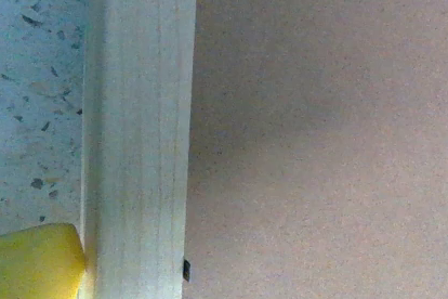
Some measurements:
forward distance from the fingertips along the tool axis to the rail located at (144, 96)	0.7 centimetres
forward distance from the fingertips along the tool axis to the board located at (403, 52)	7.5 centimetres
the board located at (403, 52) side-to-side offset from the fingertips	right by 4.0 centimetres
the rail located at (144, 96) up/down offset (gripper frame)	up by 3.4 centimetres
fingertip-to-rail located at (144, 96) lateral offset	left by 2.9 centimetres
